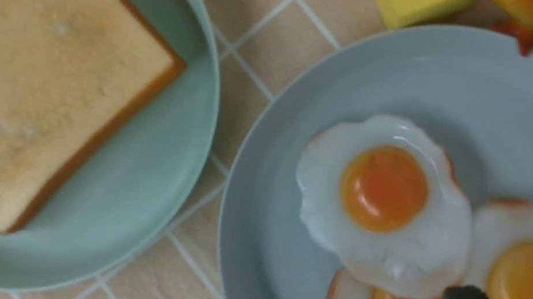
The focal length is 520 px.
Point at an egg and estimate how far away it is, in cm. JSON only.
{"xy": [384, 204], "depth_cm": 22.8}
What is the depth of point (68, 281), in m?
0.24
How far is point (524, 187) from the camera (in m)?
0.24
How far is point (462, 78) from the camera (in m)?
0.24
